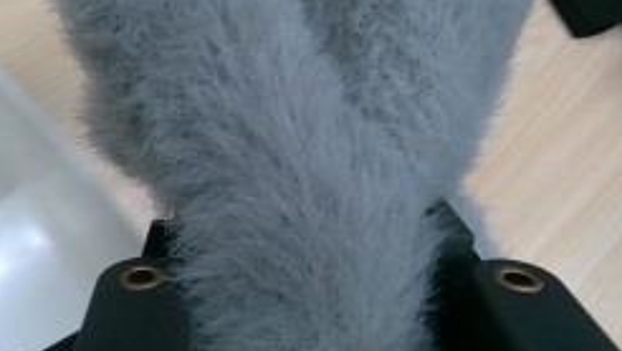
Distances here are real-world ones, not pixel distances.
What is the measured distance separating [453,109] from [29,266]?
25.0 cm

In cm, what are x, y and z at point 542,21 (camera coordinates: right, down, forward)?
(18.4, -12.4, 45.8)

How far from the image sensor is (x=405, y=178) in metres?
0.08

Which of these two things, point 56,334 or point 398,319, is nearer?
point 398,319

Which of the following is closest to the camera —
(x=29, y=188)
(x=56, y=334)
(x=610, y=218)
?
(x=56, y=334)

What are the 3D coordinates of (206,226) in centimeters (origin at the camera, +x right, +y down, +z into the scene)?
(-1.5, 0.7, 7.6)

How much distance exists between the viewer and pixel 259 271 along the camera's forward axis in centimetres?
7.4

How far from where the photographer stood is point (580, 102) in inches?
16.95

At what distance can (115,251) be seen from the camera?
0.27 m

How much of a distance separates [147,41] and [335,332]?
4.8cm

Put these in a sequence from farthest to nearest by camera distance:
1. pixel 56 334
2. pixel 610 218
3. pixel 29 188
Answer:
pixel 610 218 → pixel 29 188 → pixel 56 334

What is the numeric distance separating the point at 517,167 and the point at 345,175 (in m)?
0.34

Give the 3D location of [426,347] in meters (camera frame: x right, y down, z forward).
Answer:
(0.016, 0.024, 0.081)

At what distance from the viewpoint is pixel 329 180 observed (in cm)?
7.6

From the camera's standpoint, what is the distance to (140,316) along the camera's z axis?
6.7 cm

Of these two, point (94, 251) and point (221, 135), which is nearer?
point (221, 135)

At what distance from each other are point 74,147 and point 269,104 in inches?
10.01

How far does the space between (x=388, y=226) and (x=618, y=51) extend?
1.532 ft

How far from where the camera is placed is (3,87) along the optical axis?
23.7cm

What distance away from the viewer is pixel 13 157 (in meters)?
0.28

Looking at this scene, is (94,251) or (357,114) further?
(94,251)

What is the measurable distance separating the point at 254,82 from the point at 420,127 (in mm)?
26

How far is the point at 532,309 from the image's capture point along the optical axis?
7.2 cm
